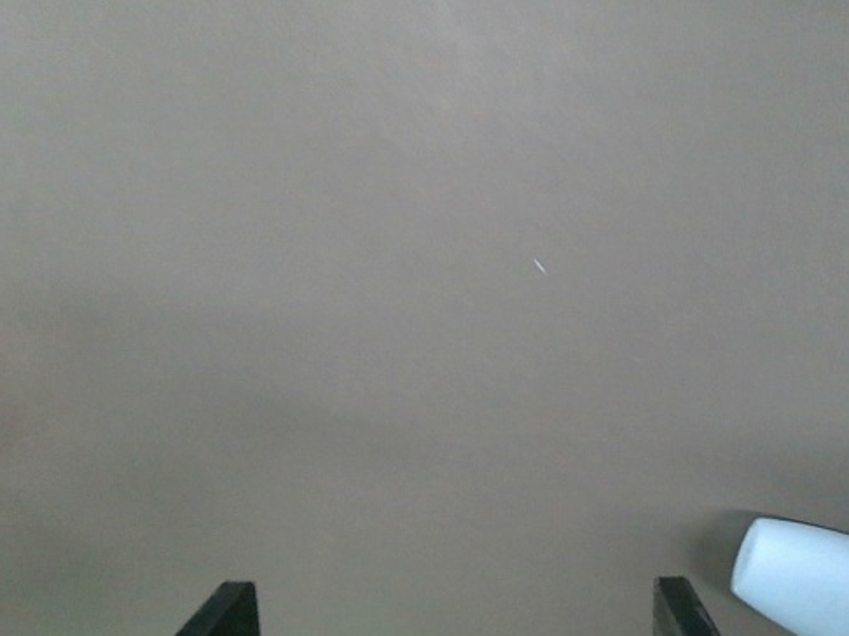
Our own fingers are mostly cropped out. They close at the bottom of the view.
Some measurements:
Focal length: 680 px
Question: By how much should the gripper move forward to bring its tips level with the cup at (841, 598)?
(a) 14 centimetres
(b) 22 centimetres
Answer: b

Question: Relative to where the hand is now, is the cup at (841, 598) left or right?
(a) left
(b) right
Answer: b

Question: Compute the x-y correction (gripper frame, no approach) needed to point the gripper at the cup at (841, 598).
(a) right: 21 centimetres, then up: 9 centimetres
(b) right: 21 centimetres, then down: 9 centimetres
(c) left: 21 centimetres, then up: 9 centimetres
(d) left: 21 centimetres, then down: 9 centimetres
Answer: b

